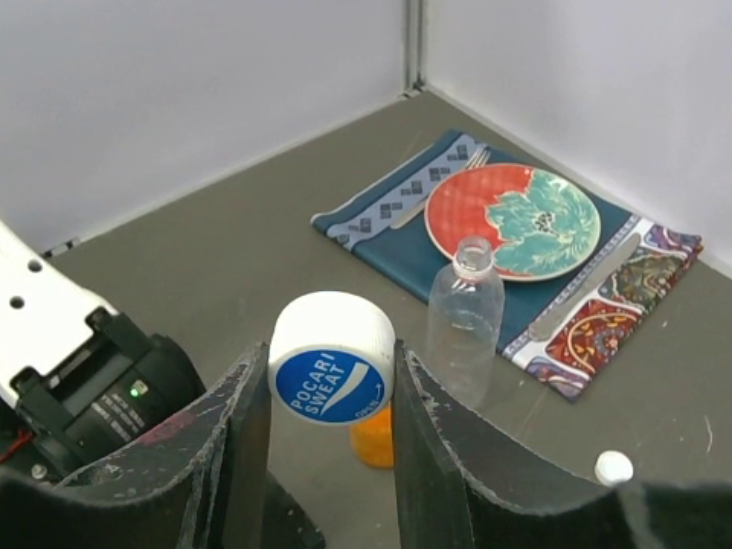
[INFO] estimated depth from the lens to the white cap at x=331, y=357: 5 in.
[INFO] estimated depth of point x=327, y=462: 23 in.
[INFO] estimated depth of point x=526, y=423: 24 in.
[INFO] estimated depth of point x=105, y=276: 30 in.
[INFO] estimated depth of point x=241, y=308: 28 in.
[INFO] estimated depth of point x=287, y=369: 5 in.
